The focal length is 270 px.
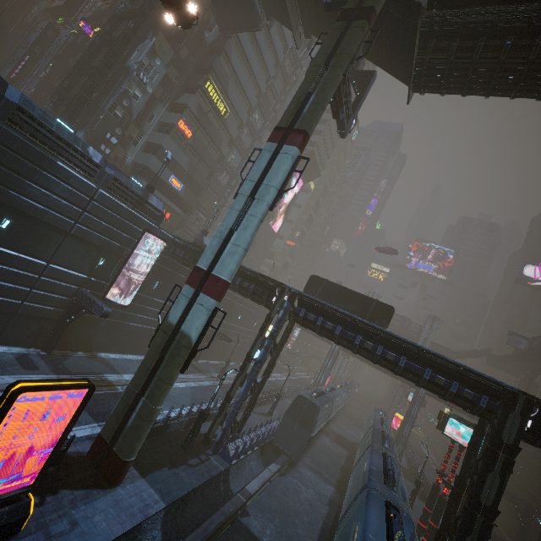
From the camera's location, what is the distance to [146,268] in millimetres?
24391

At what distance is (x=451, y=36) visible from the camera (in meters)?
16.0

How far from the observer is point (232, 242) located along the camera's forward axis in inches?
538

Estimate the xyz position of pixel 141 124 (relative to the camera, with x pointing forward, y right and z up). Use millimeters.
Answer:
(31359, -14945, 16905)

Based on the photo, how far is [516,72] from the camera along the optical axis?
15.1 metres

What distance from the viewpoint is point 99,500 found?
10930mm

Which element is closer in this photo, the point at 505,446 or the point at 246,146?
the point at 505,446

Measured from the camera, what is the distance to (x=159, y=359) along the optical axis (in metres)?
12.8

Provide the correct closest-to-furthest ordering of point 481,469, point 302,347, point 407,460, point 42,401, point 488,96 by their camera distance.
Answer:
point 481,469
point 42,401
point 488,96
point 407,460
point 302,347

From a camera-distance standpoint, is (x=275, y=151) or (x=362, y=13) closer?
(x=275, y=151)

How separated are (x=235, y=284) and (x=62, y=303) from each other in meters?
12.4

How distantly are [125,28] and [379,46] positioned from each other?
25.0 m

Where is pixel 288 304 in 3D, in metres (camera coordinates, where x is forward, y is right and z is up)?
(19.38, 1.30, -2.45)

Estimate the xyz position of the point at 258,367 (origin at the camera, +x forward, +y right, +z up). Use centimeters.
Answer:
(1859, -84, -665)

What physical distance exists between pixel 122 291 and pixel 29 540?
16.9m

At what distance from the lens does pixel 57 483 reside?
10.7 metres

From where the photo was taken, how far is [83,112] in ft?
90.7

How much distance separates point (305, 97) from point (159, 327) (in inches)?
580

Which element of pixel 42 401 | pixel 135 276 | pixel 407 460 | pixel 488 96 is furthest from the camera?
pixel 407 460

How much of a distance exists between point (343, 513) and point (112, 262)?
22.8 m

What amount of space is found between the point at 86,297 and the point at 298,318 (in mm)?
15269

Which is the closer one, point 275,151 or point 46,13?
point 275,151

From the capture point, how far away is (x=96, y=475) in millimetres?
11938
